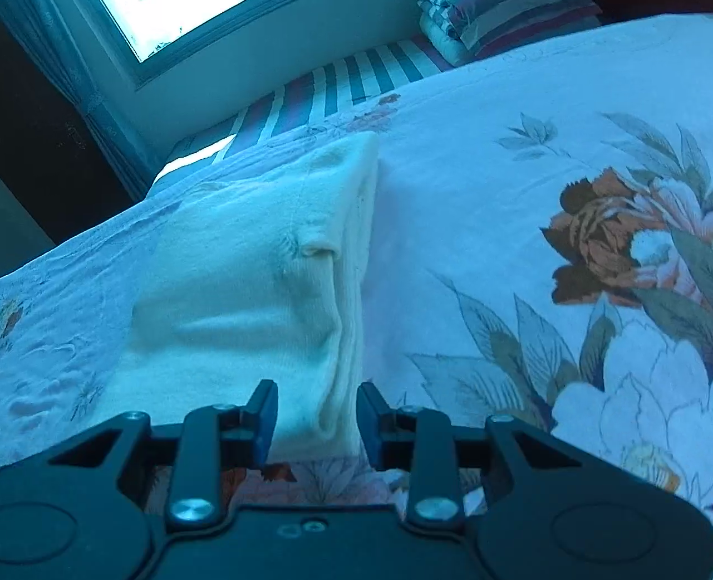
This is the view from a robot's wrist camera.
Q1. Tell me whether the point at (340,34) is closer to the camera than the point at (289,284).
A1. no

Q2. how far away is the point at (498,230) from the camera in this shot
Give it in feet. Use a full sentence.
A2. From the lens, the point at (498,230) is about 0.8 feet away.

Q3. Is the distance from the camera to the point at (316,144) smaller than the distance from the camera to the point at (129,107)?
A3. yes

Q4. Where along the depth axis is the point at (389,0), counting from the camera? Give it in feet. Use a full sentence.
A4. Measured from the camera, the point at (389,0) is 5.1 feet away.

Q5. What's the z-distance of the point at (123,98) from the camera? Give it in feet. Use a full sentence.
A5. In camera coordinates, the point at (123,98) has a depth of 5.7 feet.

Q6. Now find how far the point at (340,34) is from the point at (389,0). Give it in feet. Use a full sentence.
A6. The point at (340,34) lies at a distance from the point at (389,0) of about 0.9 feet.

